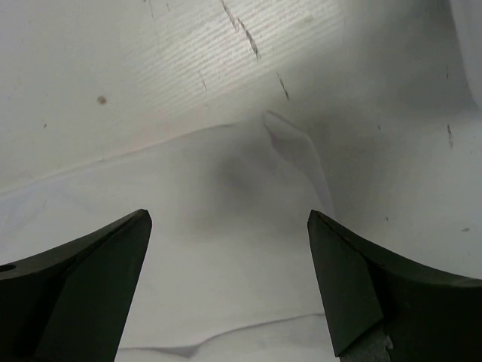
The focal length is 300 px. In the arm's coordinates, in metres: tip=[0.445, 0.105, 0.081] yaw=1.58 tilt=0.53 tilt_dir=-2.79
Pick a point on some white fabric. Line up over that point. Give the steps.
White fabric: pixel (230, 192)
Where the gripper would land: (250, 174)
Gap right in the image ≈ -0.015 m
Gap up in the image ≈ -0.016 m
Image right, in the arm's axes = (cos(yaw), sin(yaw)) = (cos(1.58), sin(1.58)) = (-0.009, 1.000)
Image up, in the arm's axes = (-sin(yaw), cos(yaw)) = (-1.000, -0.009)
Move = gap right · image right + gap up · image up = -0.015 · (-0.009, 1.000) + (-0.016) · (-1.000, -0.009) = (0.016, -0.015) m
New position = tip + move = (0.445, 0.105) + (0.016, -0.015) = (0.461, 0.090) m
Distance to move = √(0.016² + (-0.015)²) = 0.022 m
Lined up before the move (within 0.02 m)? 0.022 ≥ 0.02, so no
